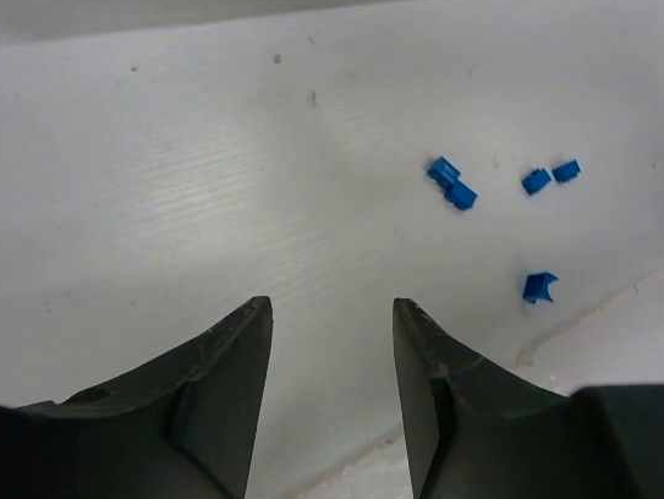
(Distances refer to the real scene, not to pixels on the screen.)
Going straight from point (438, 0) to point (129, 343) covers 10 in.
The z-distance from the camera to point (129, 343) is 8 in.
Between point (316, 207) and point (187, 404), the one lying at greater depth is point (316, 207).
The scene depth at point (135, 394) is 3 in.
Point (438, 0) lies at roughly 12 in from the camera.
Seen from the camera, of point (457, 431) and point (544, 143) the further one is point (544, 143).
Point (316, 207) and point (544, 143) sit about 7 in from each other.
